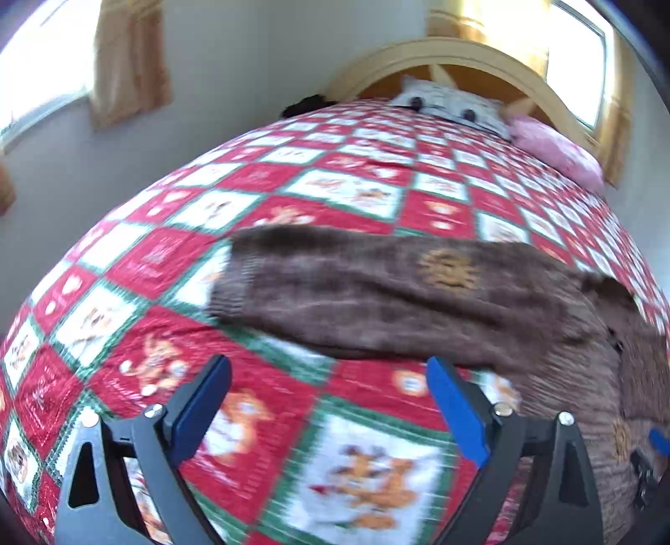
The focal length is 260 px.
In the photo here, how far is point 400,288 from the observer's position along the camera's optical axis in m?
0.196

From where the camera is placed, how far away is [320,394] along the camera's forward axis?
5.62 inches

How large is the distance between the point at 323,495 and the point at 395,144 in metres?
0.624

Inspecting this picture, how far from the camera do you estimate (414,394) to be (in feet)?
0.472

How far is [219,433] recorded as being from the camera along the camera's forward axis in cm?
11.9

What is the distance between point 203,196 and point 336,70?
1.574m

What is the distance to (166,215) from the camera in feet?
0.883

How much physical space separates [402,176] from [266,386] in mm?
345

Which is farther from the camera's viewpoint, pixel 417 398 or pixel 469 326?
pixel 469 326

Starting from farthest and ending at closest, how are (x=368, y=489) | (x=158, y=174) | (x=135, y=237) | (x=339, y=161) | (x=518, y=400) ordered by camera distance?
(x=158, y=174)
(x=339, y=161)
(x=135, y=237)
(x=518, y=400)
(x=368, y=489)

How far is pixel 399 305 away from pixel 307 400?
0.098 metres

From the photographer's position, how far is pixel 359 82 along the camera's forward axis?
1.217m

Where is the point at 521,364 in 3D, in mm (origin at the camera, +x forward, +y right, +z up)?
(148, 149, -60)

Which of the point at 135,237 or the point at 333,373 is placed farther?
the point at 135,237

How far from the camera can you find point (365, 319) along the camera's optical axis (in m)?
0.179

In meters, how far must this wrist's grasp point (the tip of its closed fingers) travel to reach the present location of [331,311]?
0.053

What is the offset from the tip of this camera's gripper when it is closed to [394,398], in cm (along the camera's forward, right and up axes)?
(1.2, 4.1, -3.5)

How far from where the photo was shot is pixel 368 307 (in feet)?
0.613

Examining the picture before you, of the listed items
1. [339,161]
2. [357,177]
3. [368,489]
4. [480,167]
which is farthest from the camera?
[480,167]

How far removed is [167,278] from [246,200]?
0.142 m

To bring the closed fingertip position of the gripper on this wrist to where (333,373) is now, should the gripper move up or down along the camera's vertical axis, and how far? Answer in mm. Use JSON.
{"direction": "down", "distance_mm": 20}

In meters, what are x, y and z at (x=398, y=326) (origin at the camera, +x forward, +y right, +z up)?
(0.175, 0.050, -0.029)

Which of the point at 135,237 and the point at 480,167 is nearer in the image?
the point at 135,237

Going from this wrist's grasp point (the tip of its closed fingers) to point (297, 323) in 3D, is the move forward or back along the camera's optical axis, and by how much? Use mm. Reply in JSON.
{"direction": "forward", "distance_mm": 39}

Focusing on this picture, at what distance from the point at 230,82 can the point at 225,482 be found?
173.7 centimetres

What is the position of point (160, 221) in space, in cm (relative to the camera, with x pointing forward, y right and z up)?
(25.9, -20.5, 7.8)

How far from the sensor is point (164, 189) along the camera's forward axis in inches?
12.96
